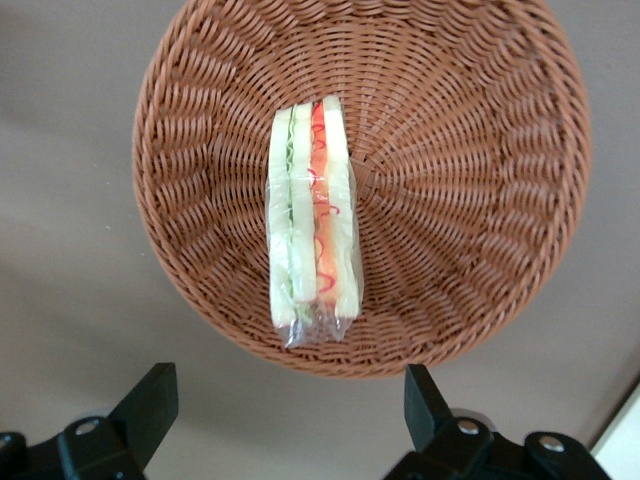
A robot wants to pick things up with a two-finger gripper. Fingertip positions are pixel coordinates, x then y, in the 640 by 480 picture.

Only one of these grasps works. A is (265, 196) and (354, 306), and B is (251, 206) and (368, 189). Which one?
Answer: B

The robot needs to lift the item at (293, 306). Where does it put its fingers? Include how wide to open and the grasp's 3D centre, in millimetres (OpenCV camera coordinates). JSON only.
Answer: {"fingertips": [[245, 271], [381, 234]], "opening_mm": 83, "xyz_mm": [-7, 5, 224]}

